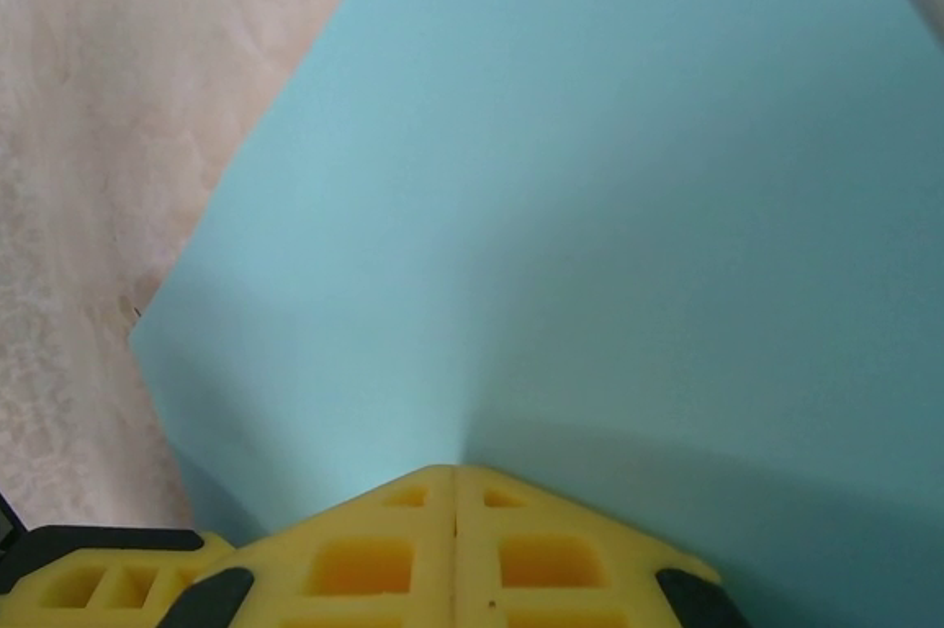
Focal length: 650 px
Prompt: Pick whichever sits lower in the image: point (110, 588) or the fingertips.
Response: Point (110, 588)

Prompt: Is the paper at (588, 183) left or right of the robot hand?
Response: Right

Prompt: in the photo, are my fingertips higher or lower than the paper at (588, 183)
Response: Lower

